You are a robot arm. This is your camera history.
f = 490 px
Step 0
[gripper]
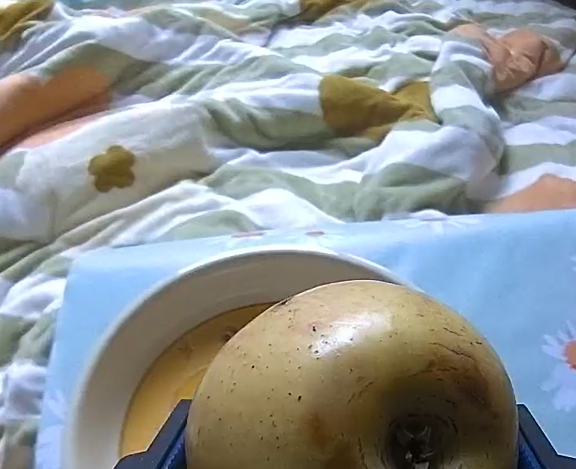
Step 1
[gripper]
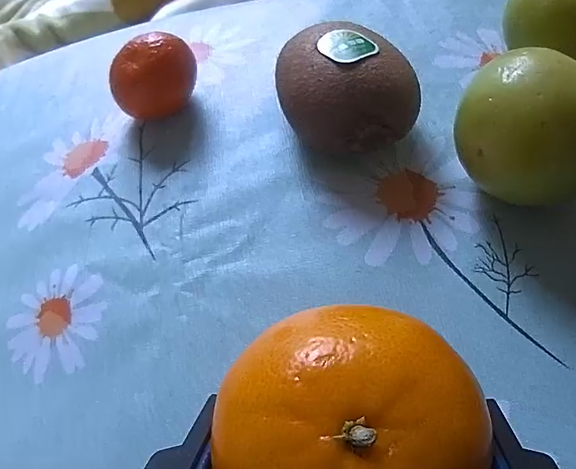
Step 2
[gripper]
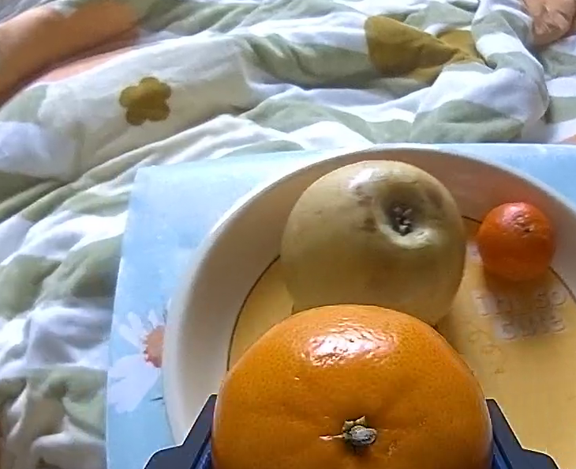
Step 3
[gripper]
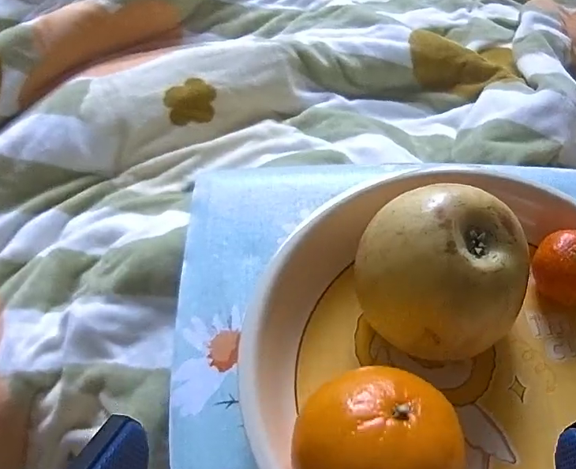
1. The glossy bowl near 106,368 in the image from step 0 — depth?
~0.226 m
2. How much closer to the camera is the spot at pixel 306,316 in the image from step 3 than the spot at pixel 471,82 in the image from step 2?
0.303 m
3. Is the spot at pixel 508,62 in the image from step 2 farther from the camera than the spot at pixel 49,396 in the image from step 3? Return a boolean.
true
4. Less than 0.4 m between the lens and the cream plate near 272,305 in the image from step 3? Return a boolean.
true
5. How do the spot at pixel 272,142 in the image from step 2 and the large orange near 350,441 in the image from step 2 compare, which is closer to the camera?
the large orange near 350,441 in the image from step 2
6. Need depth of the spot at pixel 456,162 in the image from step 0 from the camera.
~0.530 m
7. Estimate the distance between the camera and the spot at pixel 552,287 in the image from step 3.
~0.199 m
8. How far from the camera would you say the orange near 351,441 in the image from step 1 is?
~0.072 m
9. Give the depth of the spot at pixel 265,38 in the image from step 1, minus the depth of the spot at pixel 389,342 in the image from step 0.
0.152 m
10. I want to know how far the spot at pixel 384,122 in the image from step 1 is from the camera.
~0.157 m
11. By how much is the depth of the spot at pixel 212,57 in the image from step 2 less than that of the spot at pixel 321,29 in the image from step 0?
0.333 m
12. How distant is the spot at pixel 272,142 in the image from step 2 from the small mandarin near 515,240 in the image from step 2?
~0.346 m
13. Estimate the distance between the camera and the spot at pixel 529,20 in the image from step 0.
~0.932 m
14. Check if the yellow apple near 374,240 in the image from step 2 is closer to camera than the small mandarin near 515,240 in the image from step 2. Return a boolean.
true
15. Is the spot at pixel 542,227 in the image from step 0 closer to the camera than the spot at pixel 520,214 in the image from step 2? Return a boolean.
false
